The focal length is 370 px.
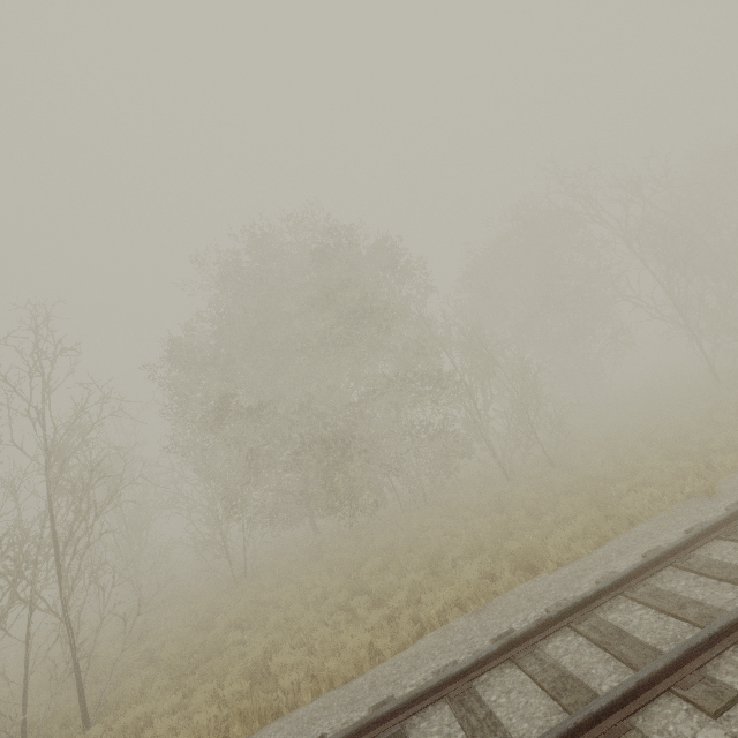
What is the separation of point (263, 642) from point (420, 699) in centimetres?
550

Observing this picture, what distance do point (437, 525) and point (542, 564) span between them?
602cm

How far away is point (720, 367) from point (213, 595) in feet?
99.1

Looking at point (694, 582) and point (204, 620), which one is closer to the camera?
point (694, 582)

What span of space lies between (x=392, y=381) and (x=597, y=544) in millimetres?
9610

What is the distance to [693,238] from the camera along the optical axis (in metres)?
16.7

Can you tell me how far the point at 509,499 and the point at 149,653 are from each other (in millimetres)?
13036

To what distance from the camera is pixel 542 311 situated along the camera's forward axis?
24.3 m

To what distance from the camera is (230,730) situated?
237 inches

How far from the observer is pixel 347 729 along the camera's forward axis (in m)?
4.57

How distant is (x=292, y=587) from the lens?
12.3 m

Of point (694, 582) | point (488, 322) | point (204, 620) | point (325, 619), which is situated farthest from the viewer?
point (488, 322)

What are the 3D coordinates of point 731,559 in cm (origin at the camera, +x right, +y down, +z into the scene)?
(523, 275, 532)

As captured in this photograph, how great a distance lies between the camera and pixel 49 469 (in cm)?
996

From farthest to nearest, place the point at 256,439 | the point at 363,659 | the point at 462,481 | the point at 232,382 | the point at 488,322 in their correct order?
1. the point at 488,322
2. the point at 462,481
3. the point at 232,382
4. the point at 256,439
5. the point at 363,659

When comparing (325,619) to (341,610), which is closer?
(325,619)

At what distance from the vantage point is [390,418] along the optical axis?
17406 mm

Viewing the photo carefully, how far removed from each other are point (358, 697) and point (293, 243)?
19.0 meters

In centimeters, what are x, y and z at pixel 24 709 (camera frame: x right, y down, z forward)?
(-829, 820, 888)

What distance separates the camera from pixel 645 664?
410 centimetres

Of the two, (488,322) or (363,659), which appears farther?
(488,322)
